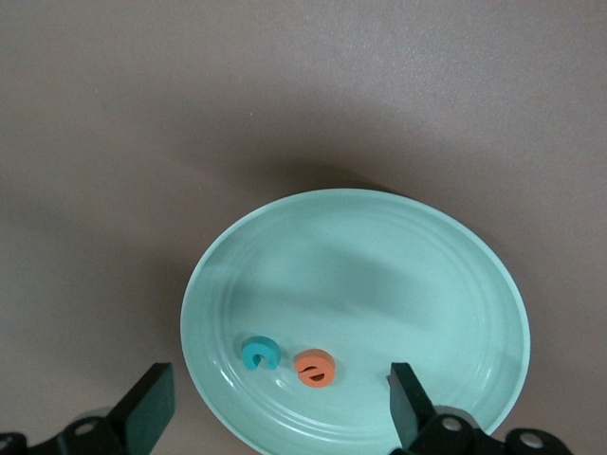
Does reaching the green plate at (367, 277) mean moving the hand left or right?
Right
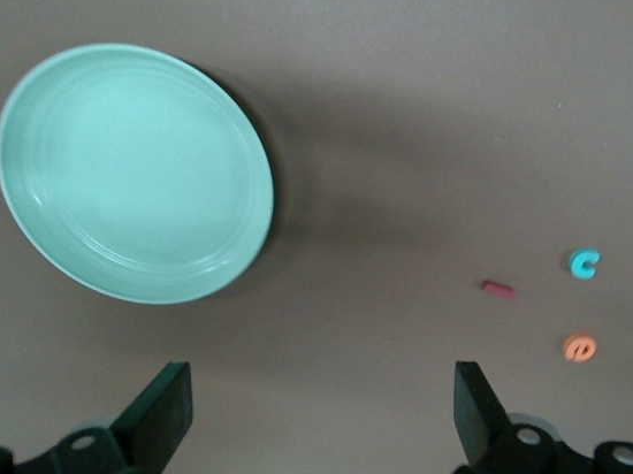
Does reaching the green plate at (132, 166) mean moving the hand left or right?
Left
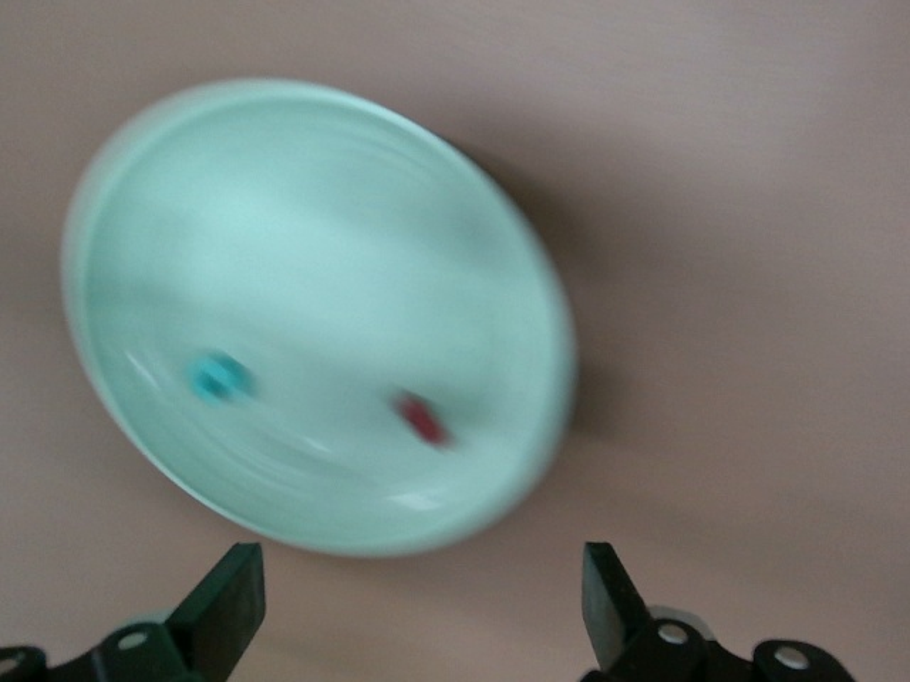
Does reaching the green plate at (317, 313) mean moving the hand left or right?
Left
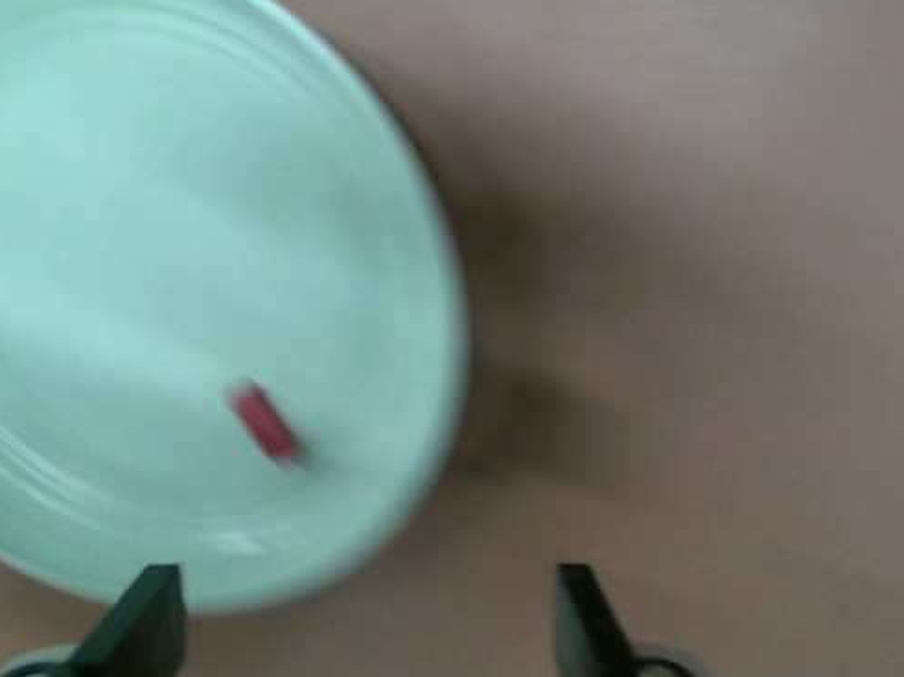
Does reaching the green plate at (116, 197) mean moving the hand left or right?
Left
